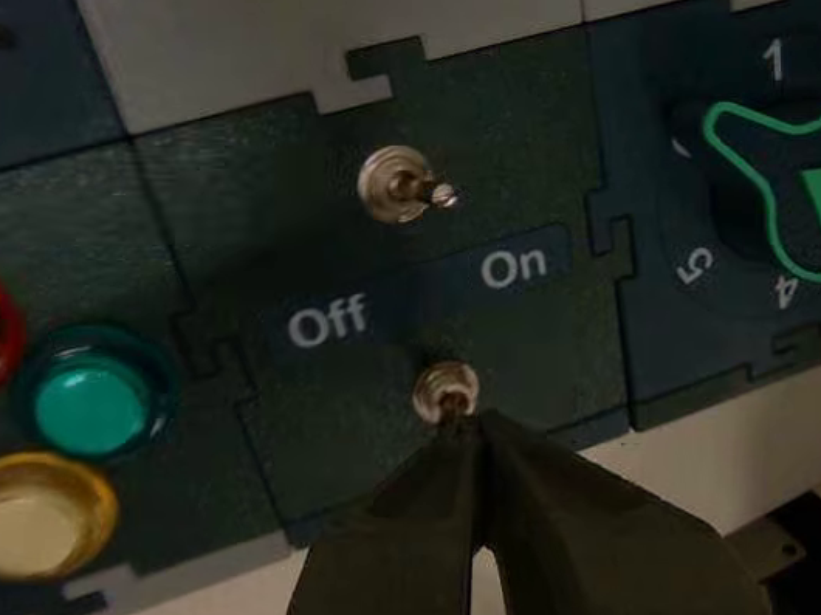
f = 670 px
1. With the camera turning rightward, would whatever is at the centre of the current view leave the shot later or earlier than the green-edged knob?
earlier
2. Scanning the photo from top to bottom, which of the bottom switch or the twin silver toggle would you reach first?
the twin silver toggle
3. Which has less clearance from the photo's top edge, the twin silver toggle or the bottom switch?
the twin silver toggle
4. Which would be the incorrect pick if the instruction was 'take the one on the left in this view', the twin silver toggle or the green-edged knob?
the green-edged knob
